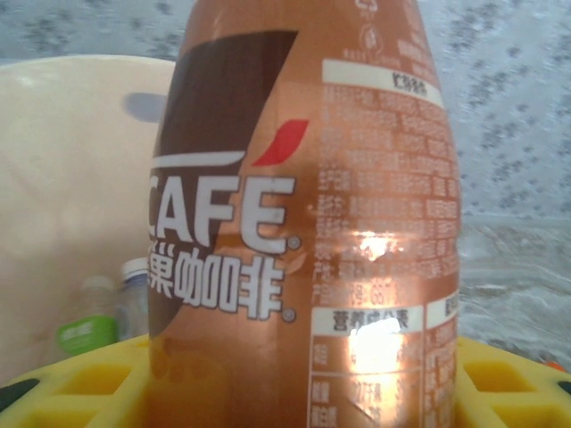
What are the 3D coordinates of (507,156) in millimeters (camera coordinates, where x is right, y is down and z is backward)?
(305, -82, -487)

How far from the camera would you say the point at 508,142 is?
0.465 m

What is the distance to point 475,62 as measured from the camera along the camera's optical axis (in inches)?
14.42

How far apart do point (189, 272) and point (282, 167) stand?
0.023 meters

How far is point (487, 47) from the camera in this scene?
13.86 inches

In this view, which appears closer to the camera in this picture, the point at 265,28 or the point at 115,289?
the point at 265,28

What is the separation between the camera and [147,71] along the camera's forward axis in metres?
0.236

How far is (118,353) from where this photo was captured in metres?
0.073

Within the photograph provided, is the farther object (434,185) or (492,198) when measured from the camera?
(492,198)

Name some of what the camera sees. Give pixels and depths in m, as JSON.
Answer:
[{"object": "bottle", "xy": [303, 224], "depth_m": 0.053}]

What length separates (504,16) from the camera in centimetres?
32.6

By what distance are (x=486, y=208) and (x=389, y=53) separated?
2.032ft

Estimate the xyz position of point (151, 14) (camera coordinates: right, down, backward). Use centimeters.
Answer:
(-12.8, -18.4, -31.9)

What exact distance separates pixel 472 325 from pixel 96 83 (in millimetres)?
514

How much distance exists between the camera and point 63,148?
262 mm

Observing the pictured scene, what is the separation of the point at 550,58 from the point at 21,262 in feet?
1.772

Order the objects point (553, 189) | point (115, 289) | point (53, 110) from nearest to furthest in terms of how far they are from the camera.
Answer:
point (53, 110)
point (115, 289)
point (553, 189)

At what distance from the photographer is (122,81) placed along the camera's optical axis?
240 mm
